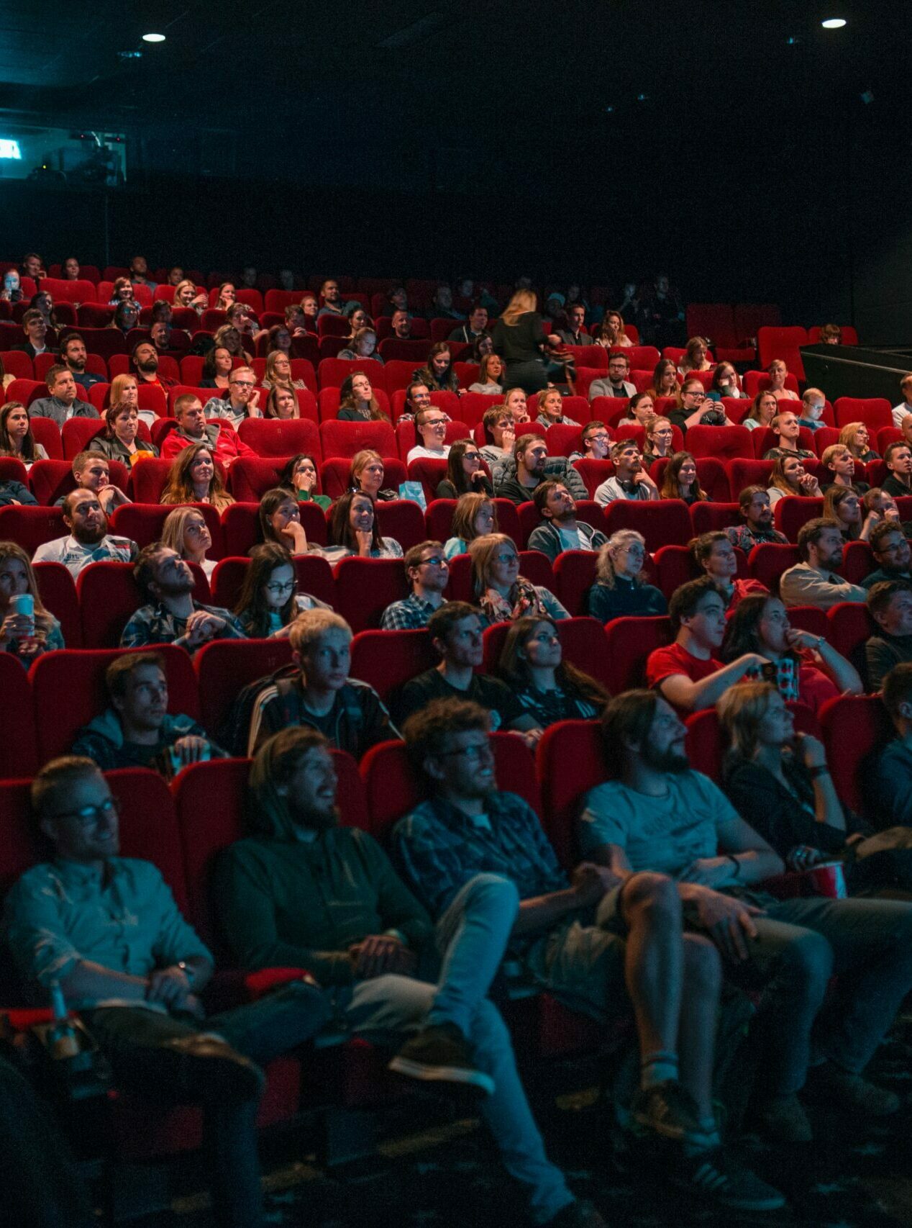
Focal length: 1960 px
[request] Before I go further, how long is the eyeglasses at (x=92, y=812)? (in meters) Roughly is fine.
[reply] about 0.16 m
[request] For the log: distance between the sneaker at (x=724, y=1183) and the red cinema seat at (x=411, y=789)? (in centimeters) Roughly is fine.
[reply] about 121 cm
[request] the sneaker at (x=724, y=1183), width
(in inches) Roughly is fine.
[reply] about 4 in
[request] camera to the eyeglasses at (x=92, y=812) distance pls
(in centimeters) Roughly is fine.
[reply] about 427 cm
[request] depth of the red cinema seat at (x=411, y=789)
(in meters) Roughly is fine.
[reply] about 4.81 m
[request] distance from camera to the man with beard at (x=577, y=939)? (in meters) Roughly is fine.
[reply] about 4.52 m
